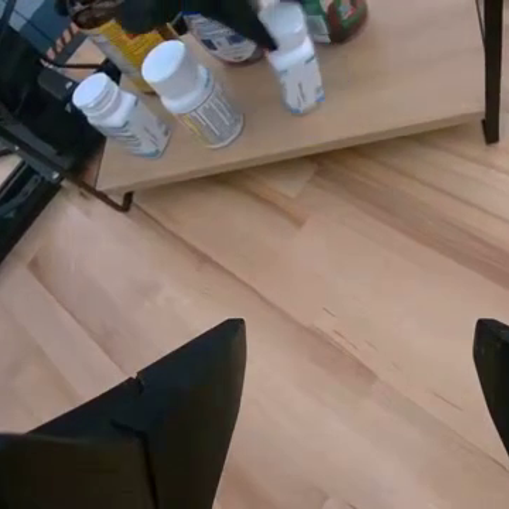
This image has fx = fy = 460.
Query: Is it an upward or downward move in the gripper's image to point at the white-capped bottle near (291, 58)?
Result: Up.
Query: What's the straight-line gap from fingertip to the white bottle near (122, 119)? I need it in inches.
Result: About 15.8 inches.
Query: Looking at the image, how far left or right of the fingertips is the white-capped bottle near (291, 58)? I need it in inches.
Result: 1.4 inches to the left.
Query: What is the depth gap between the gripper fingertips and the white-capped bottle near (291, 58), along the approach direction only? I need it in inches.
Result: About 12.0 inches.
